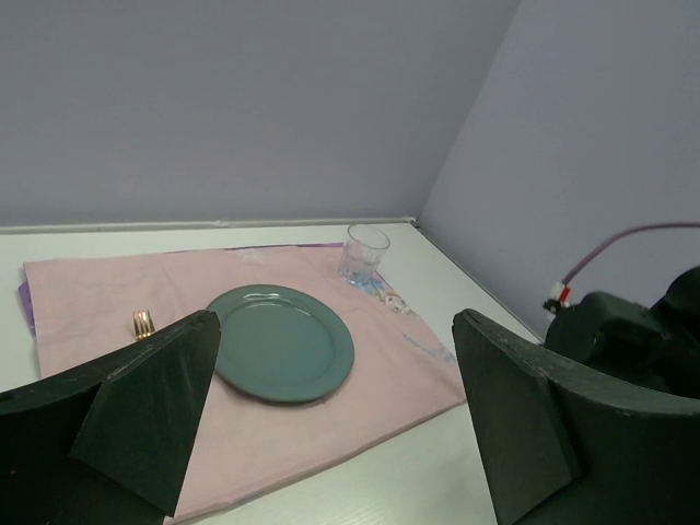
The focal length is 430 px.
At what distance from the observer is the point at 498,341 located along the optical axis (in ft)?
0.358

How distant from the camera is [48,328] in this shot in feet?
1.669

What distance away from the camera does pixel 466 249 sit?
106.1 cm

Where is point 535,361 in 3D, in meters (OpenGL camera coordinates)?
(0.040, -0.020, -0.094)

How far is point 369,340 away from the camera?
0.681 meters

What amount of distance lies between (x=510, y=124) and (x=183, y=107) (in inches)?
26.18

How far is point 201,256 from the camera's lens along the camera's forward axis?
2.346 feet

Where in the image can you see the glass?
(363, 255)

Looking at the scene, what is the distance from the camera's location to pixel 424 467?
53.1 centimetres

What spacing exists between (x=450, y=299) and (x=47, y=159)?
728 mm

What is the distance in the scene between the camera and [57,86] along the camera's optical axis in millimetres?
565

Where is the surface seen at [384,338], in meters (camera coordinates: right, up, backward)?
(0.051, -0.113, -0.697)

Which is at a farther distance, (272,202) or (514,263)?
(514,263)

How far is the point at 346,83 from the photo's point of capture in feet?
2.598

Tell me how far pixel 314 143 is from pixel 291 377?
477 millimetres

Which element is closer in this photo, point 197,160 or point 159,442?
point 159,442

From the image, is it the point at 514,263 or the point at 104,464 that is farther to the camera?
the point at 514,263

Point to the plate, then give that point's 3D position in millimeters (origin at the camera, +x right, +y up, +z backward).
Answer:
(279,341), at (-105, -104, -611)

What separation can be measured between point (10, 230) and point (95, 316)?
0.224 meters
